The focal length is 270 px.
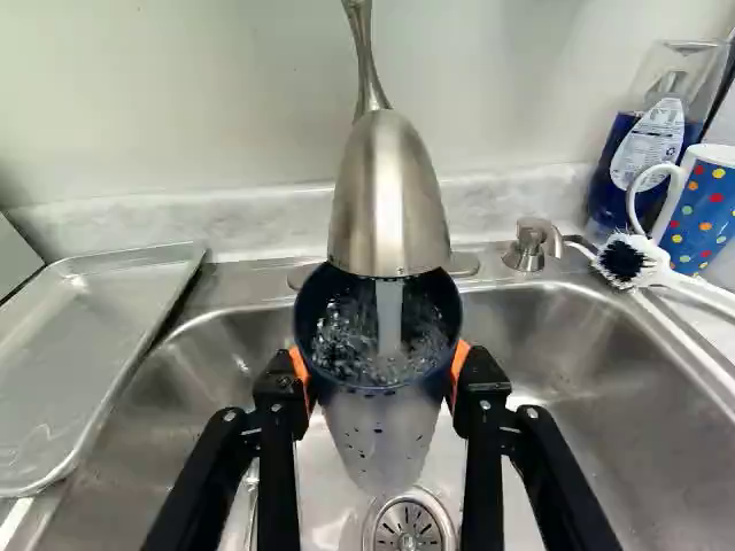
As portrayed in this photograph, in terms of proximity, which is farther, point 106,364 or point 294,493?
point 106,364

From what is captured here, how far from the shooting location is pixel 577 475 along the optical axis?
0.311ft

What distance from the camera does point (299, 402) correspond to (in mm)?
130

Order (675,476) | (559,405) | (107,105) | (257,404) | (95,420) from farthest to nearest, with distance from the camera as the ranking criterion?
(559,405) > (107,105) > (675,476) > (95,420) > (257,404)

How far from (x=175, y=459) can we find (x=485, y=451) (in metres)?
0.333

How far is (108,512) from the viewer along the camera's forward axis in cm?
20.9

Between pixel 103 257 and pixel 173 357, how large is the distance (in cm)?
23.9

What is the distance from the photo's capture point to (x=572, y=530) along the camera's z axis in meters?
0.080

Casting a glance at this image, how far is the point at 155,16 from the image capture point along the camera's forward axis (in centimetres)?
27.6

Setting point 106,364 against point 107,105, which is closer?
point 106,364

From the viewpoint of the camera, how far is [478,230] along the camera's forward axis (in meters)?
0.439

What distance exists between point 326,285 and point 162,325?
0.287m

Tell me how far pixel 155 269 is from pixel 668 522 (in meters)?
0.695

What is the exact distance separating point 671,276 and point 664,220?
0.067m

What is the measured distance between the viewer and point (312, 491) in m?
0.366

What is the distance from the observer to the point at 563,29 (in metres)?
0.311

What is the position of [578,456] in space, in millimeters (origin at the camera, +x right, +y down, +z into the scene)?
(267, 226, 367)

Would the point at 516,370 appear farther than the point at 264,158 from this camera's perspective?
Yes

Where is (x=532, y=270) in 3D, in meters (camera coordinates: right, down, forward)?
(0.206, -0.024, 0.372)

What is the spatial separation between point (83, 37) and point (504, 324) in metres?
0.605

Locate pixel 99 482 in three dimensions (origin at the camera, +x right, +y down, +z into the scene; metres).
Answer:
(-0.220, 0.153, 0.209)

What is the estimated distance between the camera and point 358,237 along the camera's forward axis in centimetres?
10.4

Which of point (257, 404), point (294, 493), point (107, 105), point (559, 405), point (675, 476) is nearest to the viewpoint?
point (294, 493)
